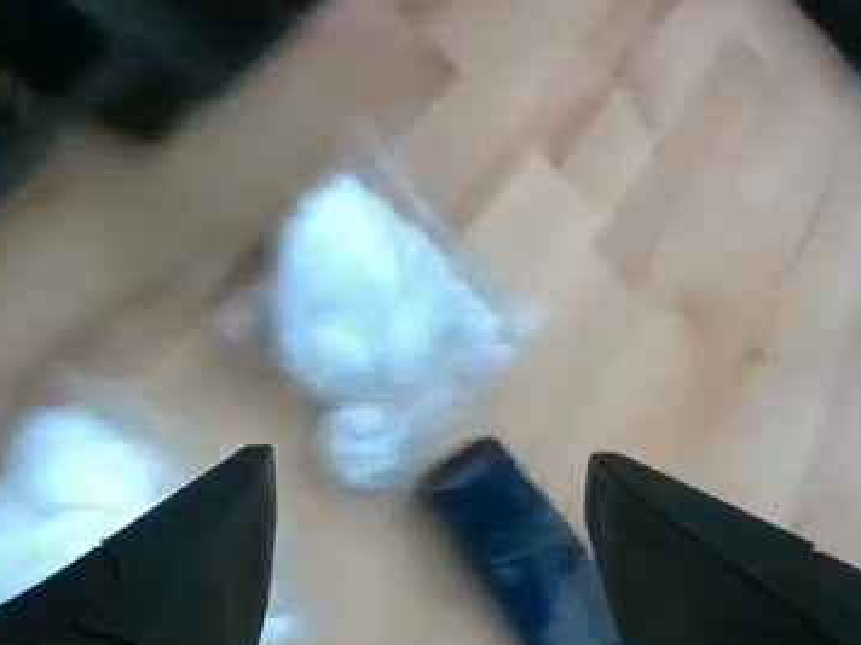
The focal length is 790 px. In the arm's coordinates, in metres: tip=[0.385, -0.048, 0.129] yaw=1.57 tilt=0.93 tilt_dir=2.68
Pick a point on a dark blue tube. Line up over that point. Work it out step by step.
Dark blue tube: pixel (535, 593)
Where the gripper would land: (168, 592)
Gap right in the picture ≈ 0.102 m
Gap up in the picture ≈ 0.004 m
Picture right, in the arm's axes = (cos(yaw), sin(yaw)) = (cos(1.57), sin(1.57)) = (0.001, 1.000)
Picture up, in the arm's axes = (-sin(yaw), cos(yaw)) = (-1.000, 0.001)
Move = gap right × picture right + gap up × picture up = 0.102 × (0.001, 1.000) + 0.004 × (-1.000, 0.001) = (-0.004, 0.102) m
Goal = tip + move = (0.385, -0.048) + (-0.004, 0.102) = (0.381, 0.054) m
Length of the move = √((-0.004)² + 0.102²) = 0.102 m
Lined up before the move (within 0.02 m)? 0.102 ≥ 0.02, so no
